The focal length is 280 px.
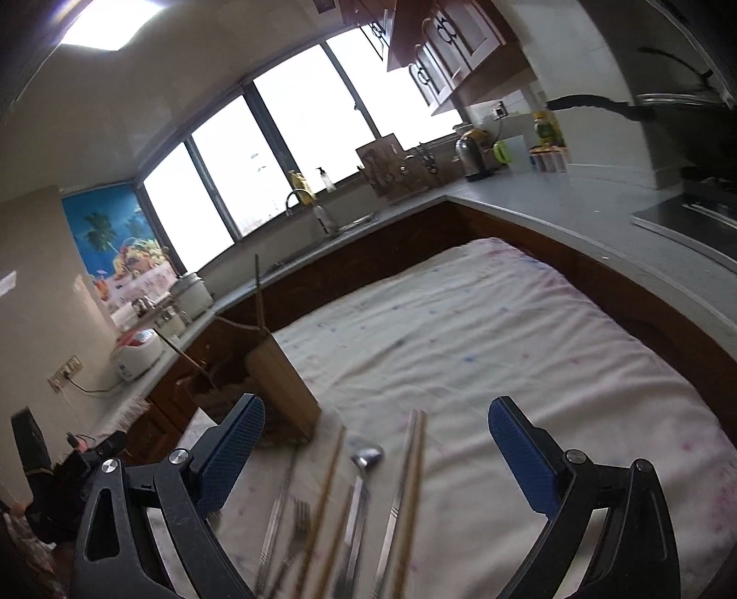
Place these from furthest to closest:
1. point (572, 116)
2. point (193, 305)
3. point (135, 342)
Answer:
1. point (193, 305)
2. point (135, 342)
3. point (572, 116)

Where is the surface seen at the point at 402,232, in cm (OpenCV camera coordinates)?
(13.5, -38.9, 129.4)

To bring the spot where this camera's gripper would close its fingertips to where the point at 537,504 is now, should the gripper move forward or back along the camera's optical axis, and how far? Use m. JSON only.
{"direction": "back", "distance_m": 0.071}

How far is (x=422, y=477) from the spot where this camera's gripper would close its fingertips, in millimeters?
153

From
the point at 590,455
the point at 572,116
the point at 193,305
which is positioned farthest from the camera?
the point at 193,305

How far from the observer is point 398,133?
1.669 meters

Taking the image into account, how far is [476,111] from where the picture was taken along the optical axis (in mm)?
1446

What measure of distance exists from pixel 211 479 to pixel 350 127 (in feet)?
6.887

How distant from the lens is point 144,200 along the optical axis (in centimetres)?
173.3

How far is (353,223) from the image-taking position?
69.42 inches

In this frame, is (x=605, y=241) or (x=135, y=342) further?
(x=135, y=342)

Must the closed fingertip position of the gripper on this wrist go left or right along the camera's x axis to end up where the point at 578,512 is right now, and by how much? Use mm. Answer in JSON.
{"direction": "right", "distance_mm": 46}

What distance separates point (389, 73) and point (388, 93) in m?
0.180

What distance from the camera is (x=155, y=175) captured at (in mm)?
1699

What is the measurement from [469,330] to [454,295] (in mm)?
115

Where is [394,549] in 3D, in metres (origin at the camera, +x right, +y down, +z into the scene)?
(0.016, 0.189, 0.171)

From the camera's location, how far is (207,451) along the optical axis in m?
0.067

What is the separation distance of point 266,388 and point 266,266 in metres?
1.865

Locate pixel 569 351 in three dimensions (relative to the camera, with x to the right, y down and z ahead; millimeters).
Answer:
(212, 39, 254)

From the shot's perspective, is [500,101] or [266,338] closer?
[266,338]

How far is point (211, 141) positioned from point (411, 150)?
156.2 cm

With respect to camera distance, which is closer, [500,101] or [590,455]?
[590,455]

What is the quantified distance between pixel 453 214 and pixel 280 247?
48.95 inches

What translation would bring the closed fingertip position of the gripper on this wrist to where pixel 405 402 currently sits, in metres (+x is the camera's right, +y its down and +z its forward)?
(0.036, 0.065, 0.194)

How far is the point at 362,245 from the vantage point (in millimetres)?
1322

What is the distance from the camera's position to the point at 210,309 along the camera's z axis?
1.639m

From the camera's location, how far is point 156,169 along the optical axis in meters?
1.676
